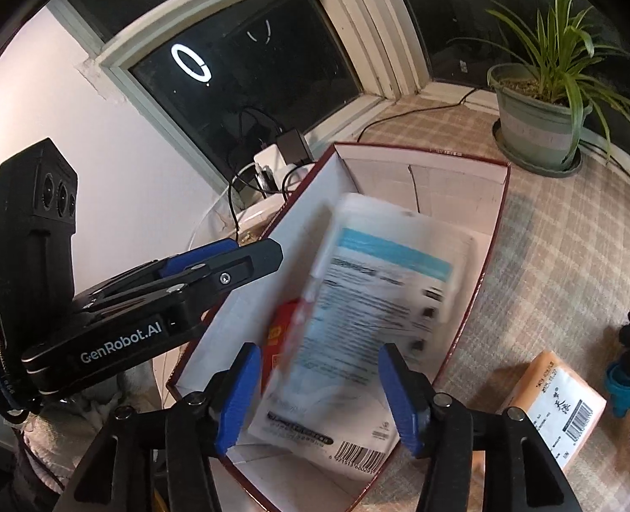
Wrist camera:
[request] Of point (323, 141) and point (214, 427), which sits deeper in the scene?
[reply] point (323, 141)
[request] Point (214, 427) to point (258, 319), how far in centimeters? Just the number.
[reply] 19.6
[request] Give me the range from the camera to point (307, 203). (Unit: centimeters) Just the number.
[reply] 26.5
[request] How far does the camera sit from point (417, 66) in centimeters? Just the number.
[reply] 40.4
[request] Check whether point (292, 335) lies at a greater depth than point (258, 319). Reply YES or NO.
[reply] NO
